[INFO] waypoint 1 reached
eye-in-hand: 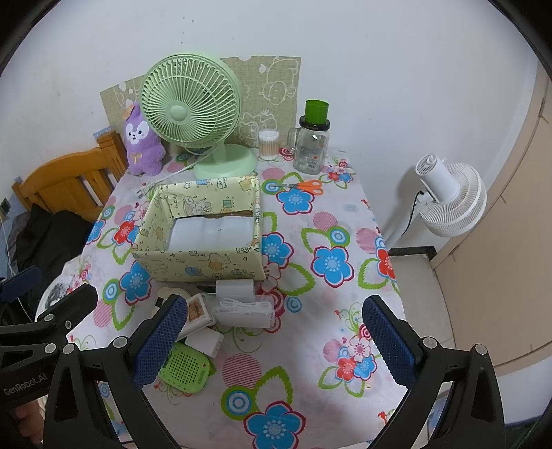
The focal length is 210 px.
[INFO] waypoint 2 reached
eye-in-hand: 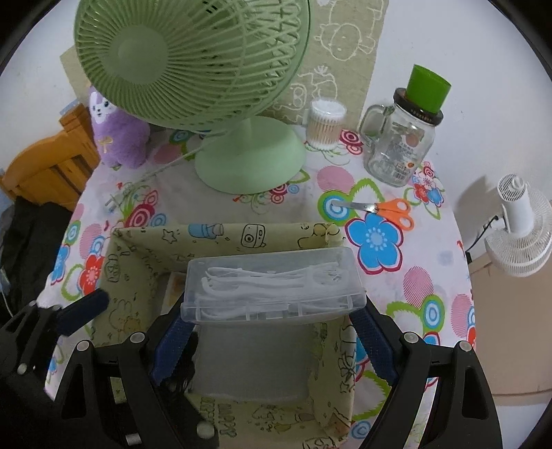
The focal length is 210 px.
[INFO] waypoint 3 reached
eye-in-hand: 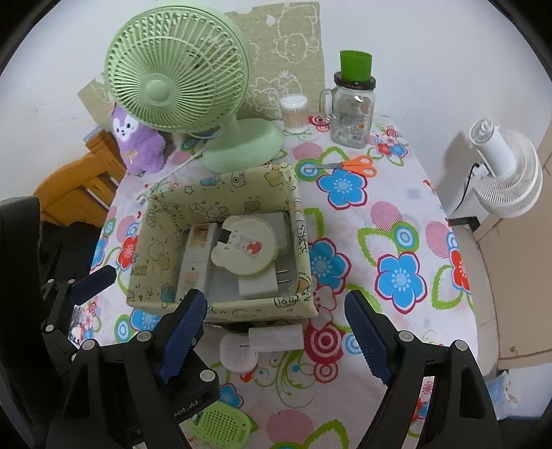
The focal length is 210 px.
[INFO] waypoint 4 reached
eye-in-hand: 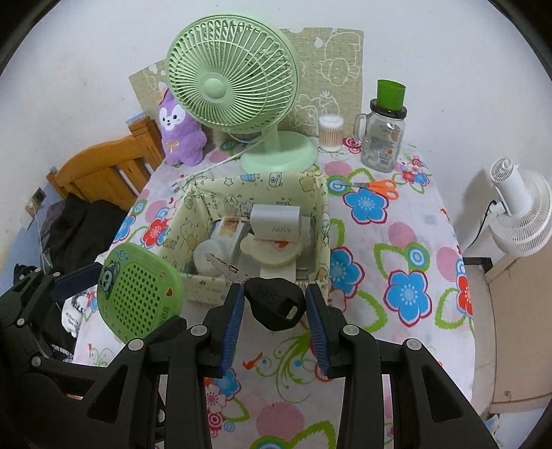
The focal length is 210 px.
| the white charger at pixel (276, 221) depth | 0.236m |
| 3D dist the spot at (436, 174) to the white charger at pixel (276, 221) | 0.591m |
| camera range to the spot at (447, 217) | 0.303m |
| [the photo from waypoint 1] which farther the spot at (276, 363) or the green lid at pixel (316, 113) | the green lid at pixel (316, 113) |
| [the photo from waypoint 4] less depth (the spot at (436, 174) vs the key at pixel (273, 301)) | the key at pixel (273, 301) |
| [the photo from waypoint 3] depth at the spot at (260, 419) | 0.188m |
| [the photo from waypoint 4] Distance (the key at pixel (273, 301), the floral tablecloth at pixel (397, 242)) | 0.264m |
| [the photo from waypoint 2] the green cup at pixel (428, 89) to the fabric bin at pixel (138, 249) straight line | 0.348m |
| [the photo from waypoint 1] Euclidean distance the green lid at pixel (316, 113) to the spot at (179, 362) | 0.529m |
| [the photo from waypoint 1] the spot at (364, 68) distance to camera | 0.398m |
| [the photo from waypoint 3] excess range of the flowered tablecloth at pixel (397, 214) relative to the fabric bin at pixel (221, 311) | 0.119m |
